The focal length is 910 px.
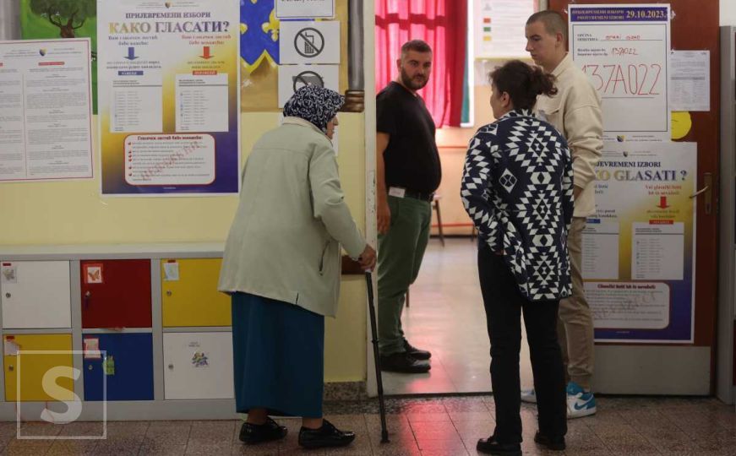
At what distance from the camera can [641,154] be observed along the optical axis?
4.04m

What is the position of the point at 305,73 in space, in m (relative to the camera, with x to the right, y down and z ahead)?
(-0.27, -0.67, 3.94)

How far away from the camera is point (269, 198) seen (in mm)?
3248

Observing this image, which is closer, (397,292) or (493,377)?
(493,377)

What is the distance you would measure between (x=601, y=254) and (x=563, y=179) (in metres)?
0.95

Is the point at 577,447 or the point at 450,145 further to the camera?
the point at 450,145

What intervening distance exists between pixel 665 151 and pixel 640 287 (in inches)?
24.3

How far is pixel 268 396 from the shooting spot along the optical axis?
10.8ft

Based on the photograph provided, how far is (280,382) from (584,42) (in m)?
1.99

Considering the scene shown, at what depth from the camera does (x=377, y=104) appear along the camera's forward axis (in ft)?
15.2

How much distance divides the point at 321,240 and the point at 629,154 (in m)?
1.56

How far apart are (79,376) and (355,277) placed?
1.23m

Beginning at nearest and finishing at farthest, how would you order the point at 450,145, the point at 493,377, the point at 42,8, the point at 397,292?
the point at 493,377 → the point at 42,8 → the point at 397,292 → the point at 450,145

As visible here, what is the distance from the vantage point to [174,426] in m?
3.67

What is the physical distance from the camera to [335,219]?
3203mm

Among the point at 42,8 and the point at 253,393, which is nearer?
the point at 253,393

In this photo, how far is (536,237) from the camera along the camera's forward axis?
3.09 metres

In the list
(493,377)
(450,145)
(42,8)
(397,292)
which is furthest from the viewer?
(450,145)

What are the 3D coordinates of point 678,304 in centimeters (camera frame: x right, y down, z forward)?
(140, 34, 410)

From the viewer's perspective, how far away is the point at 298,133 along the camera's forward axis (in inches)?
129

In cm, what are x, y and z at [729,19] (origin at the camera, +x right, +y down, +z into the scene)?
(161, -93, 405)

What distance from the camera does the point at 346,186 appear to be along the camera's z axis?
13.1 ft

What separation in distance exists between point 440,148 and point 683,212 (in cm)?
682
